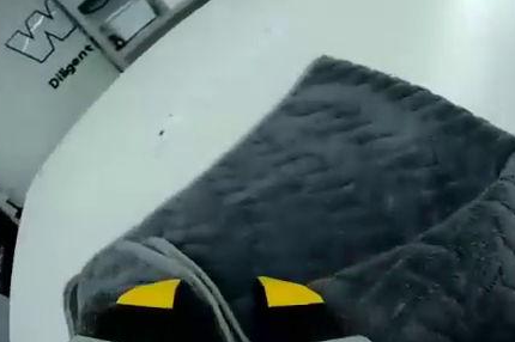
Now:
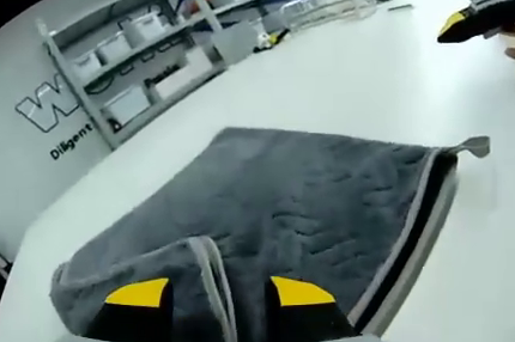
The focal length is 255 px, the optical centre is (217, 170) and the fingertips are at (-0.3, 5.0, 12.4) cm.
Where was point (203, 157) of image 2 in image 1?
[290, 105]
